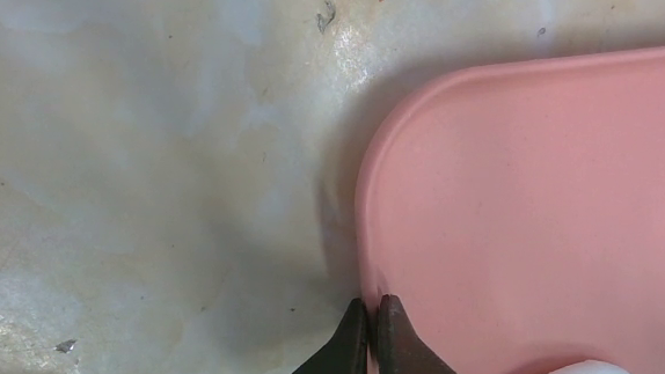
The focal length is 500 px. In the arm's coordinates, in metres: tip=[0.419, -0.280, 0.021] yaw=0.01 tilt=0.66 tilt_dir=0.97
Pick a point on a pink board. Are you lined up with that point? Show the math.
Pink board: at (594, 190)
Where the gripper would land if lowered straight down: (371, 303)
Gap right in the image ≈ 0.082 m
Gap up in the image ≈ 0.028 m
Image right, in the arm's axes = (cos(yaw), sin(yaw)) = (cos(0.01), sin(0.01)) = (1.000, 0.010)
Image up, in the arm's axes = (-sin(yaw), cos(yaw)) = (-0.010, 1.000)
Move = gap right * image right + gap up * image up = 0.082 * (1.000, 0.010) + 0.028 * (-0.010, 1.000) = (0.082, 0.029) m
Target = tip + move = (0.419, -0.280) + (0.082, 0.029) = (0.501, -0.251) m
Distance to move = sqrt(0.082^2 + 0.029^2) = 0.087 m
Lined up (within 0.02 m)? 0.087 >= 0.02, so no
